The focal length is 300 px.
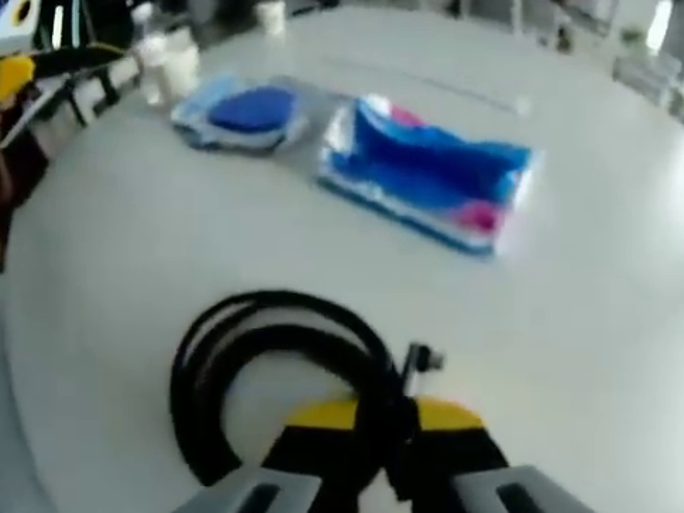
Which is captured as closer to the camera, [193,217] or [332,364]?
[332,364]

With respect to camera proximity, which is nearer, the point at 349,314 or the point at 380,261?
the point at 349,314

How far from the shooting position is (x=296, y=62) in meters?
0.38

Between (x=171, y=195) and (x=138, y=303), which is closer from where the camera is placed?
(x=138, y=303)

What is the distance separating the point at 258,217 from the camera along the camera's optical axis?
19.2 centimetres

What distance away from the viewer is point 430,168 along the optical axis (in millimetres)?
183

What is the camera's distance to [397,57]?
14.63 inches

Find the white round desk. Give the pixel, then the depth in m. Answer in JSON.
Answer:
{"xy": [624, 374], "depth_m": 0.103}

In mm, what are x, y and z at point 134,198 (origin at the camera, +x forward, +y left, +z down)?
(229, 196, -55)

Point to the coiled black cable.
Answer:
(246,375)

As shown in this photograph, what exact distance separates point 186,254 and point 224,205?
1.79 inches

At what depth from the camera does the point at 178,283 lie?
168 mm

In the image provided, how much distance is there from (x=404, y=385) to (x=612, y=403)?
0.401 ft

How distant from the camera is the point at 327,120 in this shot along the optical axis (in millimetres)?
259

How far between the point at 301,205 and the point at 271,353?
0.10 m

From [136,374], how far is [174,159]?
205 millimetres

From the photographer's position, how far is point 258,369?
0.441ft

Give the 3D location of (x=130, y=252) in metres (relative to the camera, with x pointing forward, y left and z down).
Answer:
(0.189, 0.164, -0.004)

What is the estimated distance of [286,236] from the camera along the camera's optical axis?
0.18 meters
